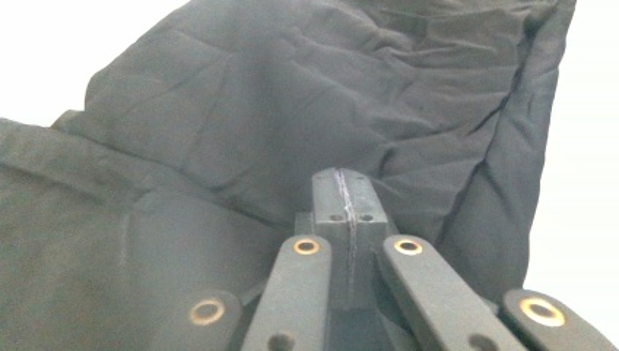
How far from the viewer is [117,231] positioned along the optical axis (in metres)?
0.116

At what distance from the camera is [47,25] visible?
194 mm

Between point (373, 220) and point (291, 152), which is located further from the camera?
point (291, 152)

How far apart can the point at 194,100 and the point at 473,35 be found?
0.150m

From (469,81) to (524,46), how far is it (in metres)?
0.043

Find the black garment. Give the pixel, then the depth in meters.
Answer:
(292, 94), 0.155 meters

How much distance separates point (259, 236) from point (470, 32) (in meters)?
0.153

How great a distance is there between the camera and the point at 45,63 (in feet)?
0.580

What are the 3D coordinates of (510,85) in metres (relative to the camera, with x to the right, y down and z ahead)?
(0.099, -0.044, 0.155)

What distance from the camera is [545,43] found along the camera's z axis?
0.167 m

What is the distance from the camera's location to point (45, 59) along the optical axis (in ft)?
0.584

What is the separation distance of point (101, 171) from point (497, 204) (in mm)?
163

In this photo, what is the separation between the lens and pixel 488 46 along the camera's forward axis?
0.538 ft

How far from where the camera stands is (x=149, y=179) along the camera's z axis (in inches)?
5.17

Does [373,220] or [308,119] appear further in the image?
[308,119]

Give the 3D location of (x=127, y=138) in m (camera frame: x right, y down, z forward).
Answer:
(-0.082, -0.017, 0.143)

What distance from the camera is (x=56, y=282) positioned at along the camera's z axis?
10.0 cm

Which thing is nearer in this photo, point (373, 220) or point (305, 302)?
point (305, 302)
